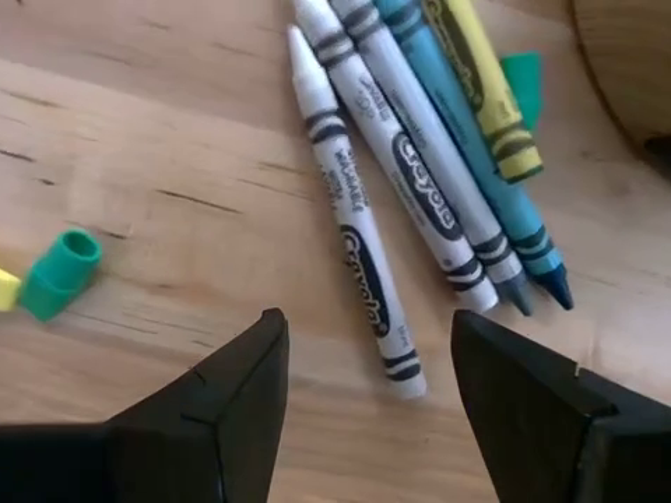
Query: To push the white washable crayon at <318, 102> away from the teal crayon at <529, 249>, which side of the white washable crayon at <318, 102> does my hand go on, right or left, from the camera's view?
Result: right
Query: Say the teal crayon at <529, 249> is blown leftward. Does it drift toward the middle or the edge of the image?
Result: the middle
